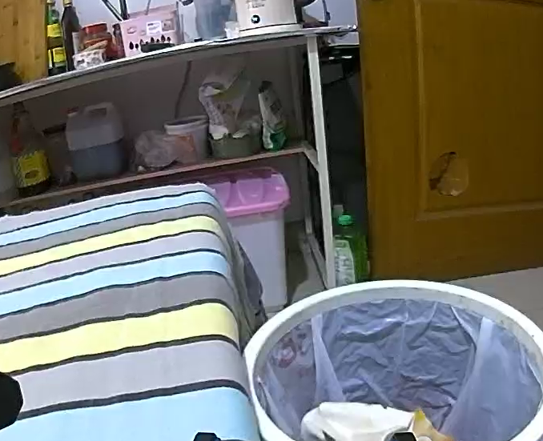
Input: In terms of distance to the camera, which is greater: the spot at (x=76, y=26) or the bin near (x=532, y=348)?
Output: The spot at (x=76, y=26).
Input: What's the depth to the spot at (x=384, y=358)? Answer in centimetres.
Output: 45.9 cm.
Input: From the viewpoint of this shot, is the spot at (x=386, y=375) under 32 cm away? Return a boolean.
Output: False
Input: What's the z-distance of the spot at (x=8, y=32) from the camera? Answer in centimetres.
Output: 129.7 cm.
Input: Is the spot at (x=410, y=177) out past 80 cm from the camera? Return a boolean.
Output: True
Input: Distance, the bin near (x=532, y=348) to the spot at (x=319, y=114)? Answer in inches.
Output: 33.2 in.
